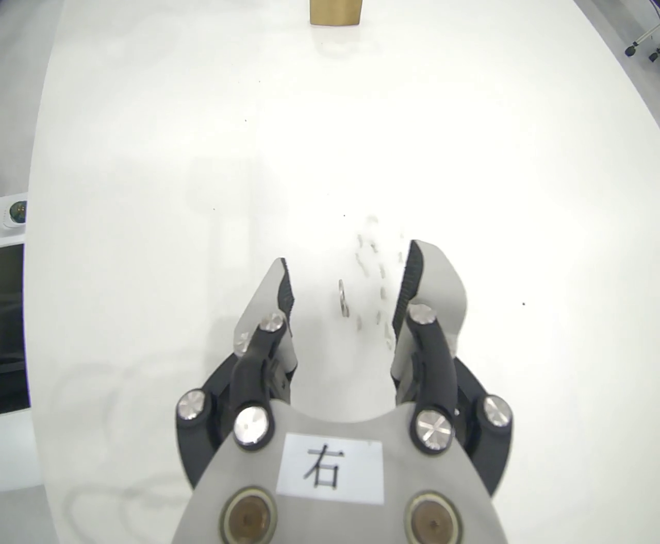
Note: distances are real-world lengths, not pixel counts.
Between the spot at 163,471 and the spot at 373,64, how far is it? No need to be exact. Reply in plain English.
Straight-line distance, the spot at 373,64 to the spot at 163,471: 31 cm.

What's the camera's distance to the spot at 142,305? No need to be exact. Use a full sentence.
Along the camera's viewing axis, the spot at 142,305 is 14 cm out.

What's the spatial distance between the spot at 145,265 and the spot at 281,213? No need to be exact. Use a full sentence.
Going straight from the spot at 145,265 to the spot at 281,213 covers 9 cm.

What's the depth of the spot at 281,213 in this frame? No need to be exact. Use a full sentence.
Seen from the camera, the spot at 281,213 lies at a depth of 16 cm.

